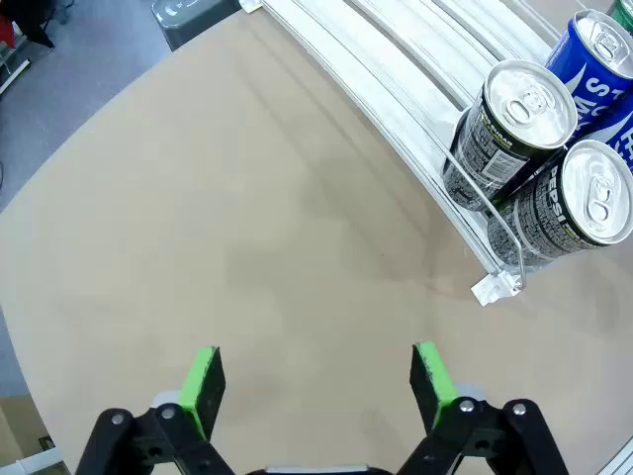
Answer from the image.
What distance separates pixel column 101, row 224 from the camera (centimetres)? 29.7 cm
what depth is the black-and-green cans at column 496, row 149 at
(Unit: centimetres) 15.8 cm
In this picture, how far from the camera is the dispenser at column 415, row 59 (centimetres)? 28.5 cm
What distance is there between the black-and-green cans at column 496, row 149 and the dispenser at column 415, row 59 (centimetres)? 17.3 cm
